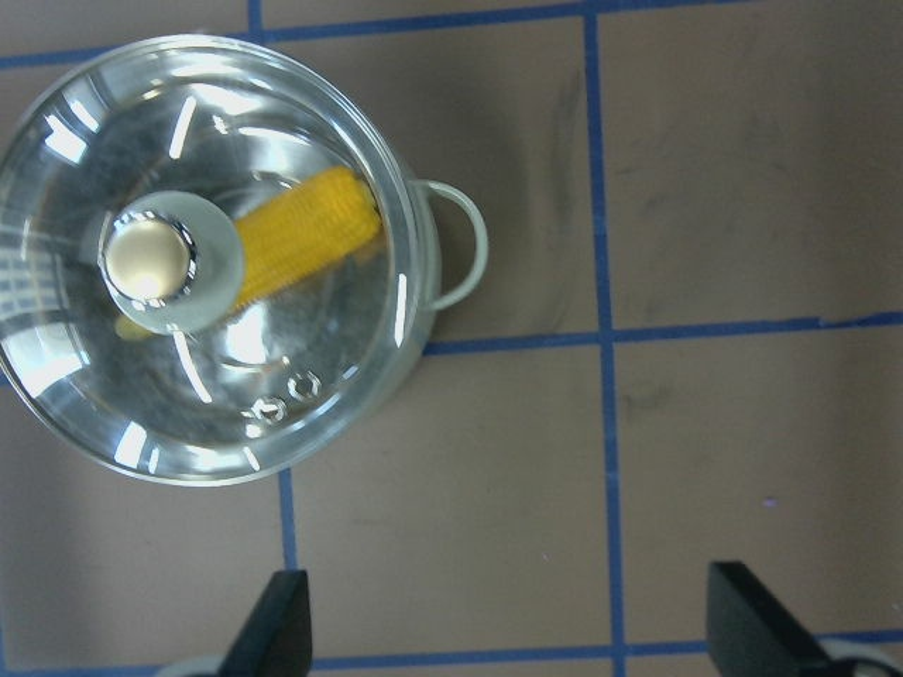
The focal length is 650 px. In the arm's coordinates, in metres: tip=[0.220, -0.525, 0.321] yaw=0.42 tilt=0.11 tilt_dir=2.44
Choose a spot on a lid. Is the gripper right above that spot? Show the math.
Lid: pixel (143, 169)
Where the gripper would land: (495, 422)
Error right in the image ~ -0.200 m
Error up in the image ~ 0.161 m
Image right, in the arm's axes = (cos(yaw), sin(yaw)) = (cos(0.42), sin(0.42)) = (0.913, 0.408)
Image up, in the arm's axes = (-sin(yaw), cos(yaw)) = (-0.408, 0.913)
Move = error right * image right + error up * image up = -0.200 * (0.913, 0.408) + 0.161 * (-0.408, 0.913) = (-0.248, 0.065) m
New position = tip + move = (0.220, -0.525) + (-0.248, 0.065) = (-0.028, -0.460) m
Length of the move = sqrt((-0.248)**2 + 0.065**2) = 0.256 m
Lined up (within 0.02 m)? 0.256 >= 0.02, so no
